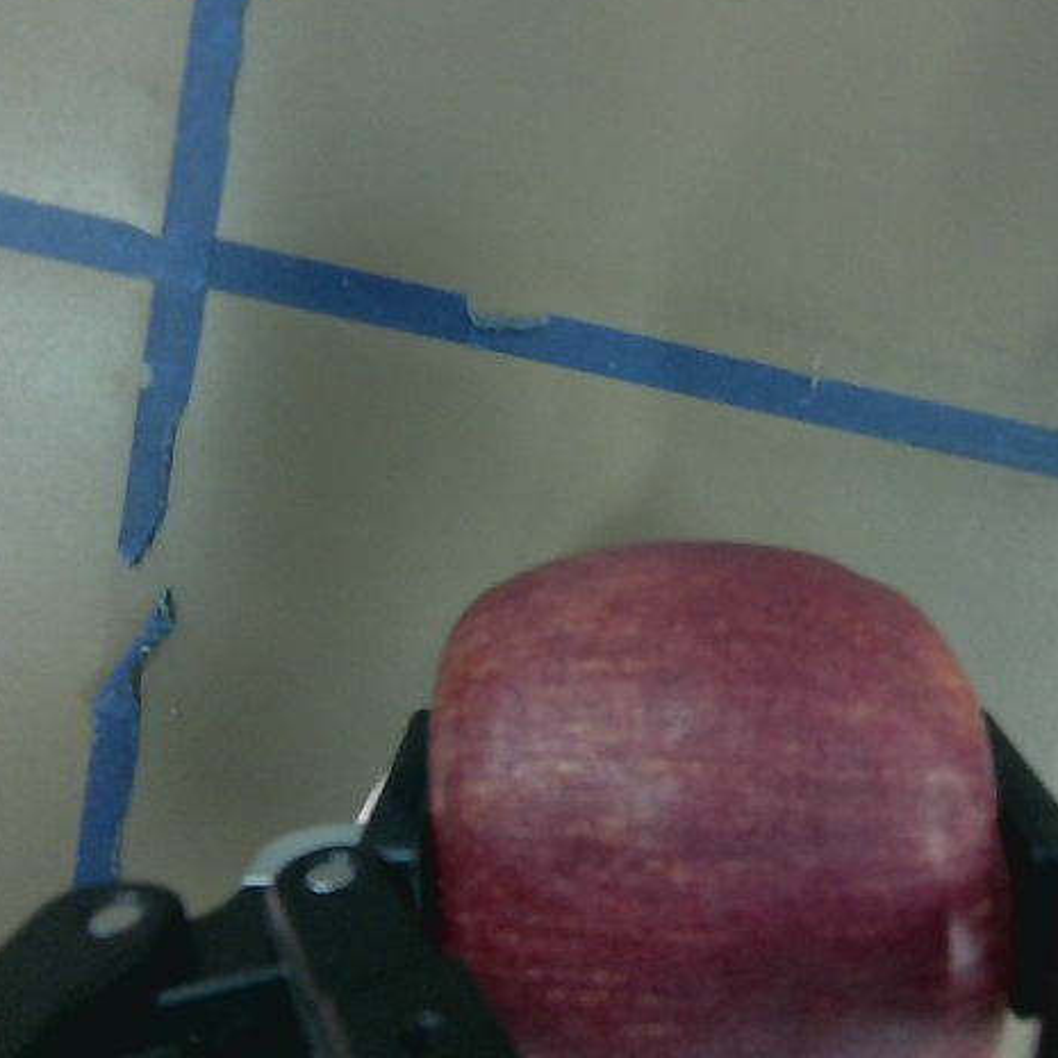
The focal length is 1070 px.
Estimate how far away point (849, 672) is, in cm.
11.5
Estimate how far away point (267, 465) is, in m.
0.21
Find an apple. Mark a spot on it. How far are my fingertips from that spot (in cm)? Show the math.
Where the fingertips would meet: at (700, 766), depth ≈ 15.9 cm
Apple: at (713, 779), depth ≈ 10.7 cm
Ahead = object depth − fingertip depth = 10.7 − 15.9 = -5.2 cm
Right of the fingertips ≈ -0.3 cm
Down from the fingertips ≈ -1.1 cm
Straight-line distance = √(ahead² + right² + down²) = √((-5.2)² + (-0.3)² + (-1.1)²) = 5.3 cm
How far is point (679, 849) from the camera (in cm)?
10.4
